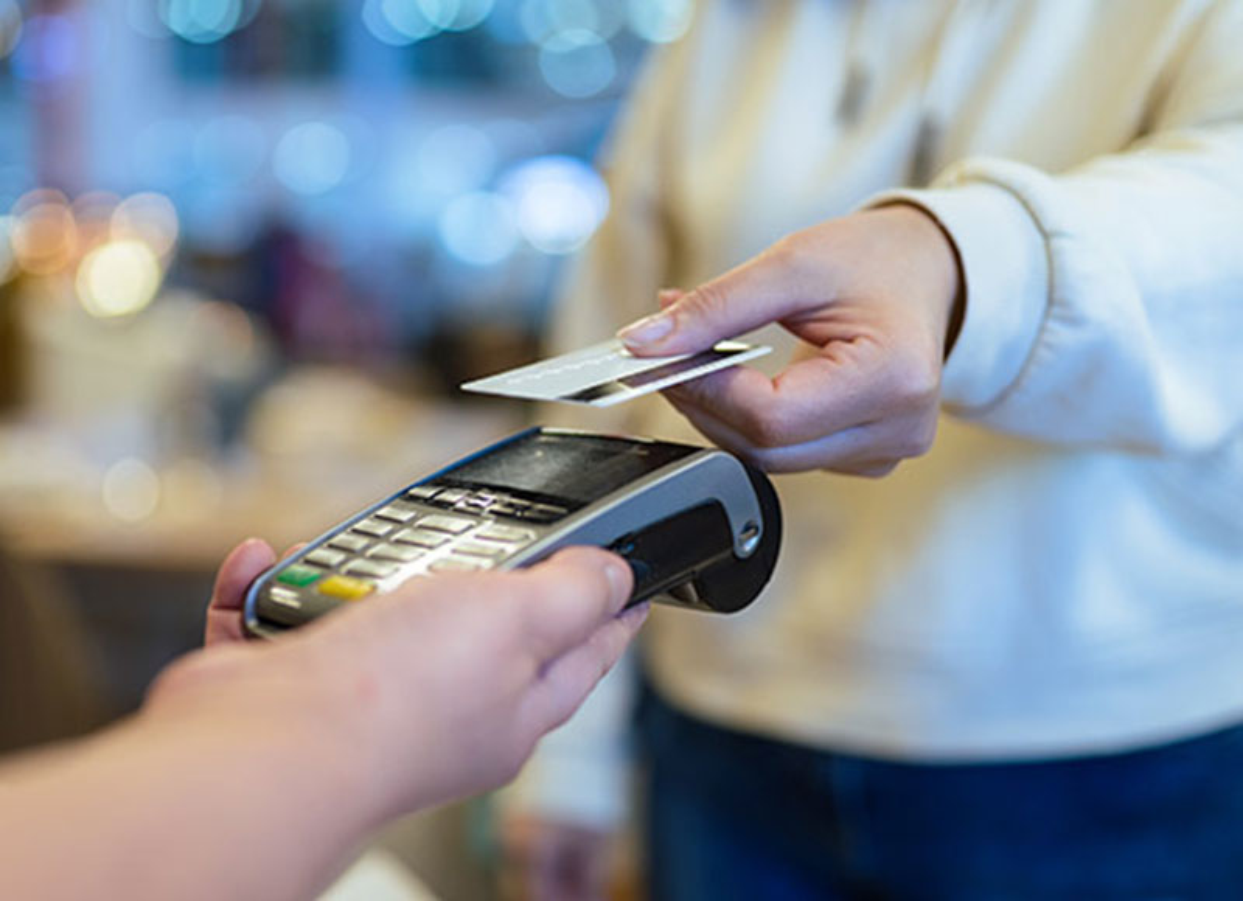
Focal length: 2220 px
Input: What would a ruler say the white credit card at (611,373) is, lengthwise? Round it.
Output: It's 8 centimeters long.
Input: Please compute the straight-line distance between the card reader terminal at (543,513) and the sweater cuff at (988,286). Round it.
Output: Around 15 centimeters, point to point.
